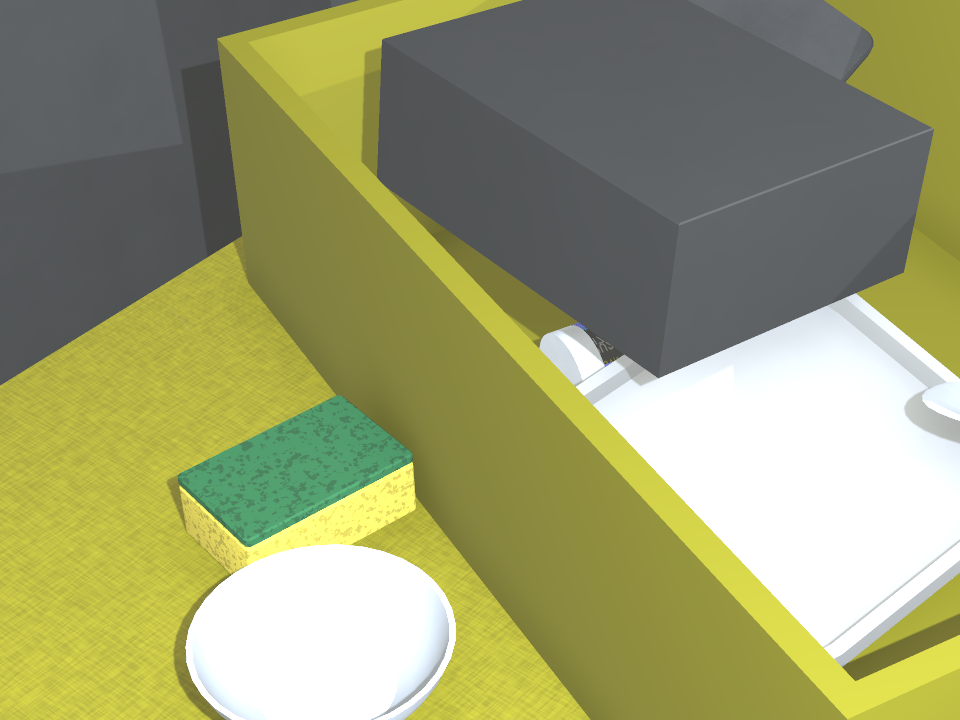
### Measure the straight-line distance from the bowl at (x=321, y=637) to the box at (x=650, y=168). A rough figure will do. Say it as you would aloud.
two hundred eighty-three millimetres

### Find the real distance, not the image one, between the spot at pixel (x=594, y=430) and the sponge at (x=299, y=486). A rough figure will do. Say it as you would aloud.
two hundred thirty millimetres

### What's the camera's distance to the box at (x=650, y=168)? A rough figure will do. Say it as you would aloud.
nine hundred eighty-eight millimetres

### Let me know the depth of the bowl at (x=321, y=637). A rough figure will do. Say it as you would aloud.
nine hundred eighty-eight millimetres

### How far is the sponge at (x=299, y=486) from me, looking through this camera? A rough figure will do. Say it as you would aloud.
one thousand twenty-five millimetres

### I want to know how far the spot at pixel (x=618, y=410) is from the camera. A rough figure will do. Say it as you would aloud.
one thousand forty-six millimetres

